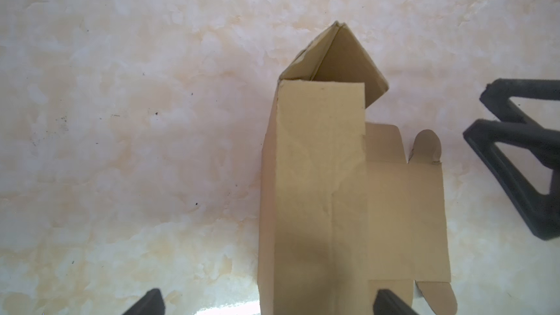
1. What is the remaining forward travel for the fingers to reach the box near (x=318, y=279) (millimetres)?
14 millimeters along the approach axis.
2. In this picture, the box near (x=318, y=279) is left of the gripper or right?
Looks like right.
